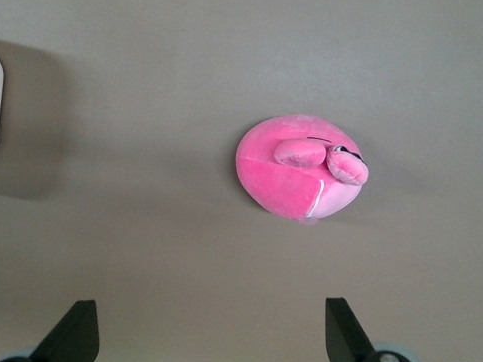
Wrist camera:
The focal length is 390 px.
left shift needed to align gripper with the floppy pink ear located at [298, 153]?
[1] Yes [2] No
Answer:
2
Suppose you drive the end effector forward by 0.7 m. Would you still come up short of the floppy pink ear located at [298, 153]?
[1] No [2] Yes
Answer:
1
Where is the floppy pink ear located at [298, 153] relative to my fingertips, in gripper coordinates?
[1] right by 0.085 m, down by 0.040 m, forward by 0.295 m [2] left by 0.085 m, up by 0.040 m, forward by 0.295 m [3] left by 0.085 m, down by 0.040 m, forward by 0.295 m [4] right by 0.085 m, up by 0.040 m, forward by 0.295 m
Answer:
4
